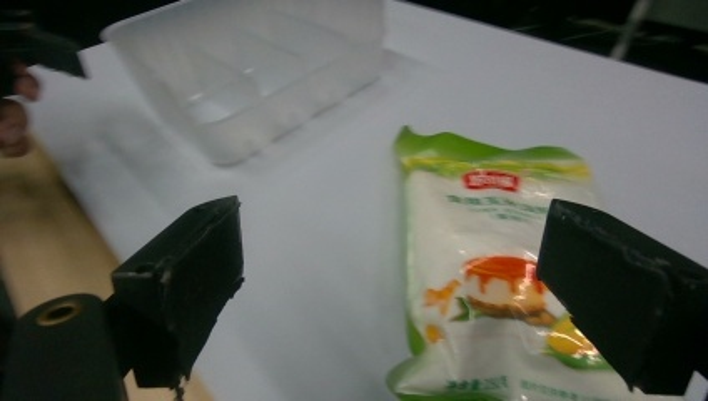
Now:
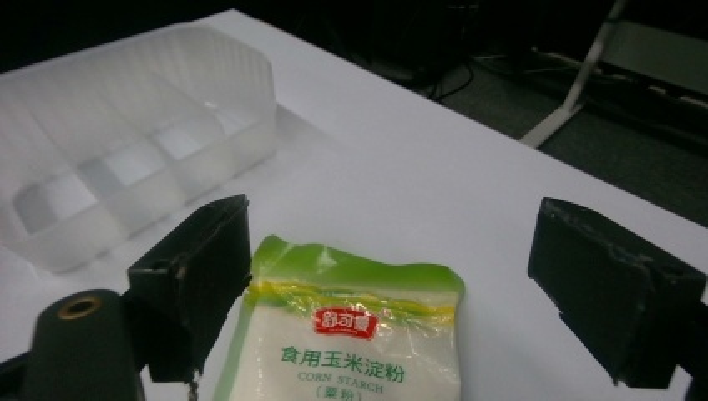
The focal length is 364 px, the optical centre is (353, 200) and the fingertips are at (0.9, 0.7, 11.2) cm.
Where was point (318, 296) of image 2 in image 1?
[461, 165]
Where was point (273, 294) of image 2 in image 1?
[423, 165]
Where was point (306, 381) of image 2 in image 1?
[476, 212]
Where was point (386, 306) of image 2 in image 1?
[525, 167]
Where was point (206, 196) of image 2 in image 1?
[329, 111]
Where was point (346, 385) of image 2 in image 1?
[512, 213]
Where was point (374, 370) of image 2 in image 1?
[528, 208]
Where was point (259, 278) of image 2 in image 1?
[404, 157]
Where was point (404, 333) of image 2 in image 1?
[546, 184]
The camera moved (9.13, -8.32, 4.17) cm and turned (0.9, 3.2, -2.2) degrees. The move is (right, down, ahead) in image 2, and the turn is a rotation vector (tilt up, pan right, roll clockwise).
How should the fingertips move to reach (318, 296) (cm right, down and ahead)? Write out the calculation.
Match in image 1: (461, 165)
Lens distortion: small
Without the rotation = (461, 165) rotated by (-0.9, -3.2, 2.2) degrees = (440, 175)
Disparity in x = 440 − 318 = 122 px
Pixels from centre = 440 − 353 = 87 px
Depth = (focal length × move right − pixels from centre × move ahead) / disparity = (364 × 9.13 − 87 × 4.17) / 122 = (3323.32 − 362.79) / 122 = 2960.53 / 122 = 24.3 cm
Right of the camera = (x − centre x) × depth / focal length = (318 − 353) × 24.3 / 364 = -2.3 cm
Down from the camera = (y − centre y) × depth / focal length = (296 − 200) × 24.3 / 364 = 6.4 cm
Offset = (right, down, depth) − fingertips = (-2.3, 6.4, 24.3) − (0.9, 0.7, 11.2) = (-3.2, 5.7, 13.1) cm
Between the fingers? no
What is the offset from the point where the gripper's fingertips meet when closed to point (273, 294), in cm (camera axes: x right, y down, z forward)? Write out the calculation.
Match in image 1: (423, 165)
Lens distortion: small
Without the rotation = (423, 165) rotated by (-0.9, -3.2, 2.2) degrees = (403, 173)
Disparity in x = 403 − 273 = 130 px
Pixels from centre = 403 − 353 = 50 px
Depth = (focal length × move right − pixels from centre × move ahead) / disparity = (364 × 9.13 − 50 × 4.17) / 130 = (3323.32 − 208.5) / 130 = 3114.82 / 130 = 24.0 cm
Right of the camera = (x − centre x) × depth / focal length = (273 − 353) × 24.0 / 364 = -5.3 cm
Down from the camera = (y − centre y) × depth / focal length = (294 − 200) × 24.0 / 364 = 6.2 cm
Offset = (right, down, depth) − fingertips = (-5.3, 6.2, 24.0) − (0.9, 0.7, 11.2) = (-6.2, 5.5, 12.8) cm
Between the fingers? no
